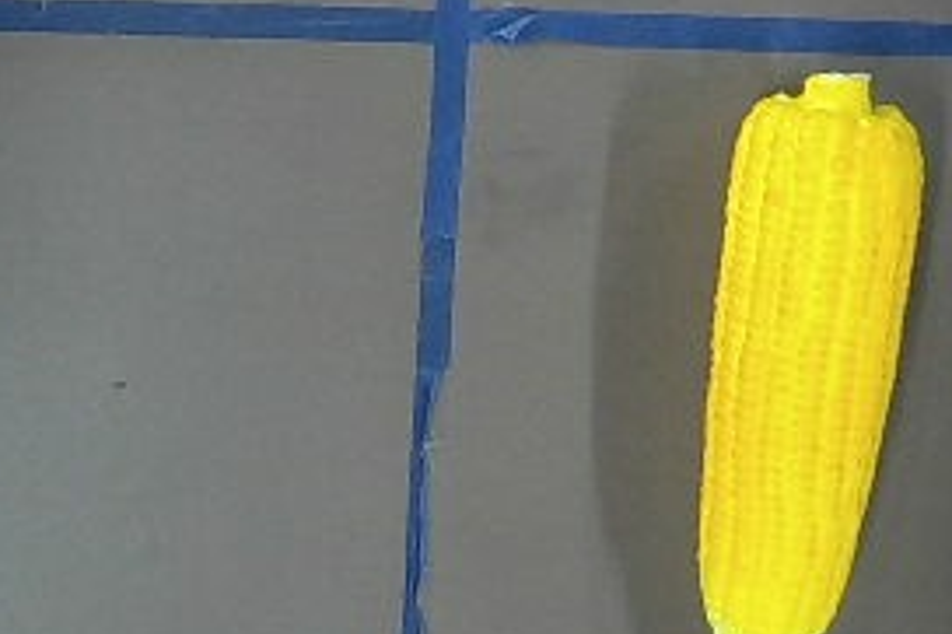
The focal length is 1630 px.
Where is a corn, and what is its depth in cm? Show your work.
Location: (824, 183)
Endpoints: (709, 390), (886, 410)
Size in pixels = √((886 - 709)² + (410 - 390)²) = 178 px
True size ≈ 4.7 cm
Depth = focal length · true size / size in pixels = 1630 · 4.7 / 178 = 43.0 cm
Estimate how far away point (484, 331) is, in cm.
48.0
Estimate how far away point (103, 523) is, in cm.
48.8
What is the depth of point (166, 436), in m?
0.48
